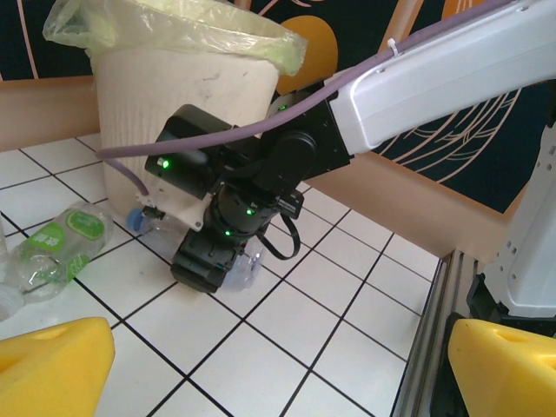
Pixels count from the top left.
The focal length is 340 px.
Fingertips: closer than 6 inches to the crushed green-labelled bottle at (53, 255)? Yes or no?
no
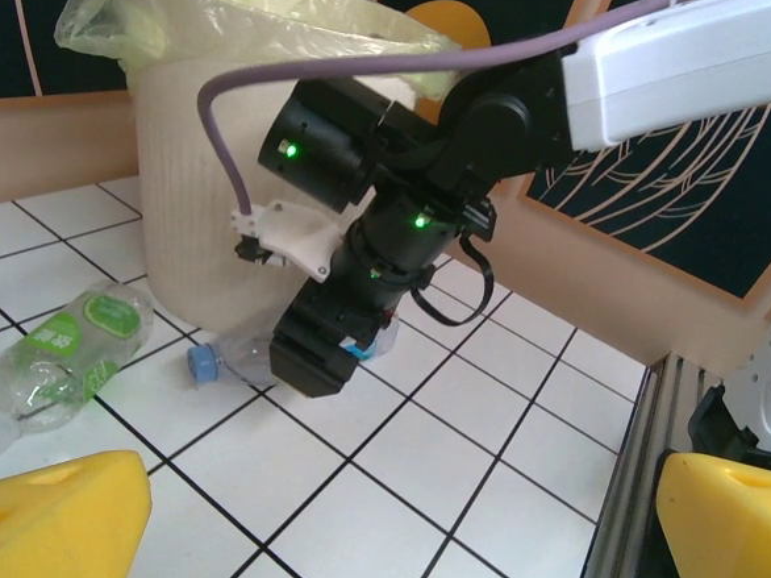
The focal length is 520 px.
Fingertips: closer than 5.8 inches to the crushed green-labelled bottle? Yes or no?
no
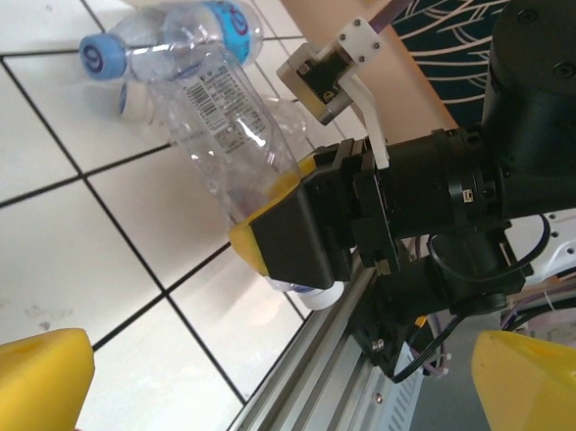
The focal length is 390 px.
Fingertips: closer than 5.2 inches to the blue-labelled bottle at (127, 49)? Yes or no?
no
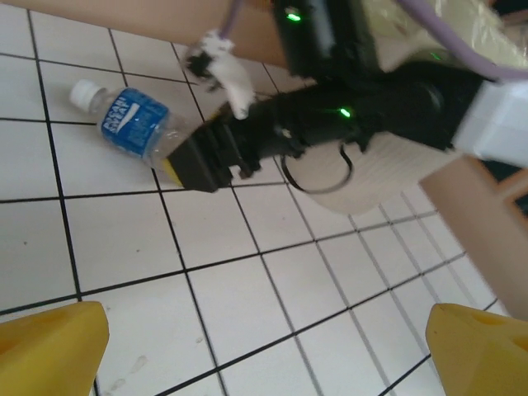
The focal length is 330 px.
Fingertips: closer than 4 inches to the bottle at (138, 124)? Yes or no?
no
